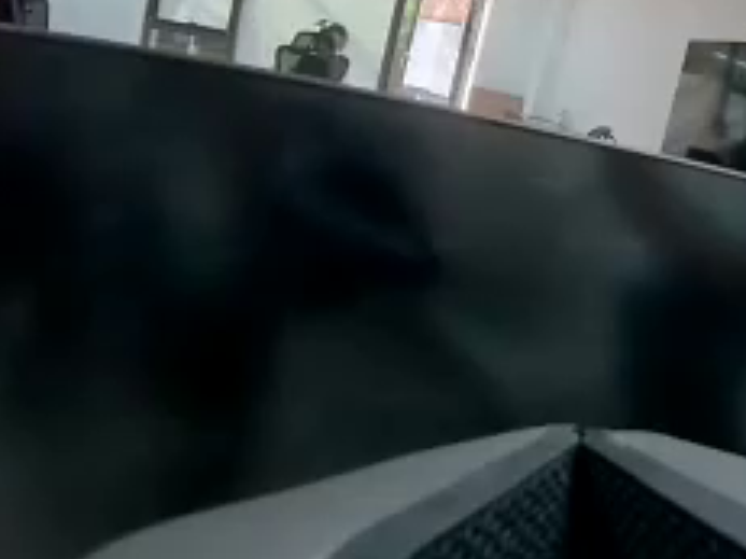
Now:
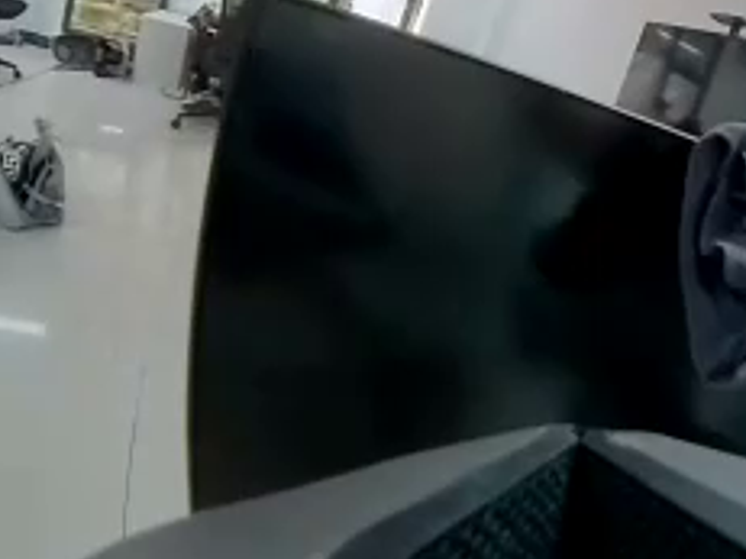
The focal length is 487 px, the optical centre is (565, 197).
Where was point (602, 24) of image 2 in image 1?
[650, 49]
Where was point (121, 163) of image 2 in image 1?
hidden
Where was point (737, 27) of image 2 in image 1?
out of view
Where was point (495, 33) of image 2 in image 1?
[547, 71]
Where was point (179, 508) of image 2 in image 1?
hidden
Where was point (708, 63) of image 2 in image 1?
out of view
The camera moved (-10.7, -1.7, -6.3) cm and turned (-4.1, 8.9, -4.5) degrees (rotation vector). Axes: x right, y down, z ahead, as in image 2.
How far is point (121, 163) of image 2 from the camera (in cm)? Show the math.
Same point in image 1: hidden, so can't triangulate
Depth ≈ 201.1 cm
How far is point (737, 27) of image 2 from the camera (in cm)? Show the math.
Same point in image 1: out of view, so can't triangulate
Depth ≈ 238.6 cm
